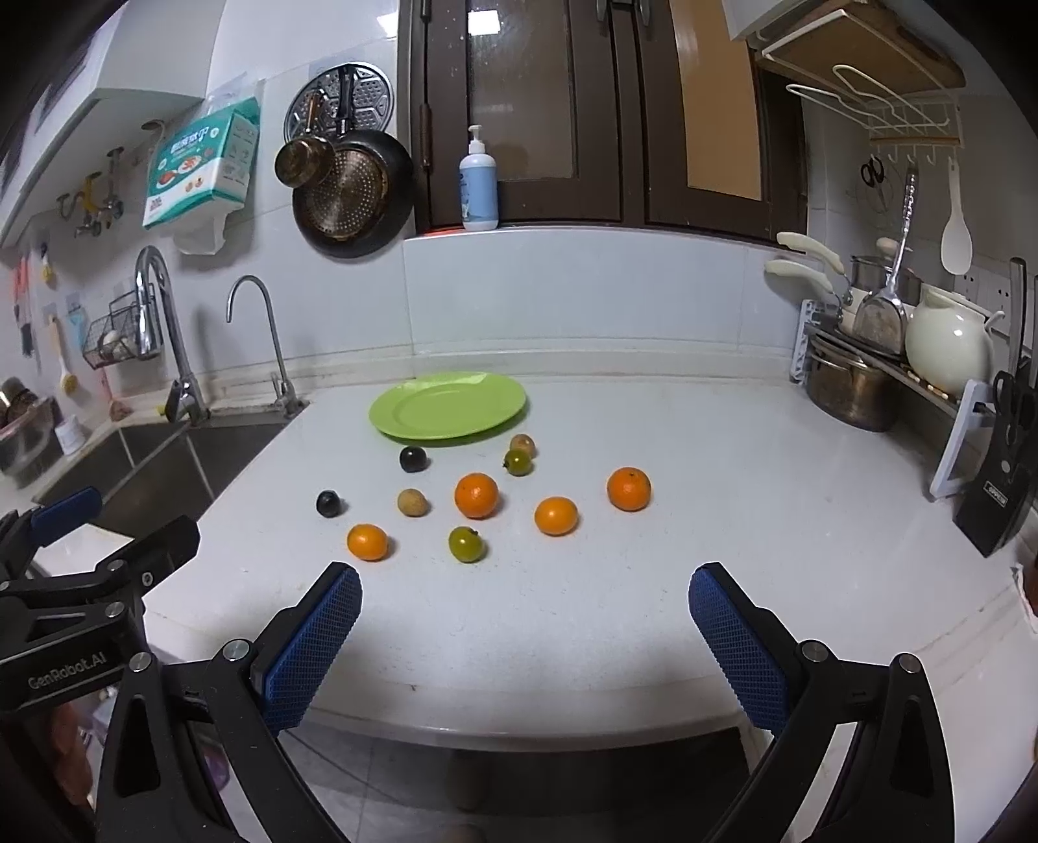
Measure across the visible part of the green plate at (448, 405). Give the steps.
Actual span ≈ 21.9 cm
Edge pixels: (369, 411), (525, 400)
Apparent span = √((525 − 369)² + (411 − 400)²) = 156 px
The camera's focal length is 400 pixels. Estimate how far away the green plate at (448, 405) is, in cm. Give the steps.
Distance from the camera = focal length × actual span / apparent span = 400 × 21.9 / 156 = 56.2 cm
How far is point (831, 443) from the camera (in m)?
0.45
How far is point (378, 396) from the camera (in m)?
0.63
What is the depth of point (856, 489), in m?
0.36
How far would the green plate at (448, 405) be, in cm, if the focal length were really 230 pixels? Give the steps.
Distance from the camera = focal length × actual span / apparent span = 230 × 21.9 / 156 = 32.3 cm
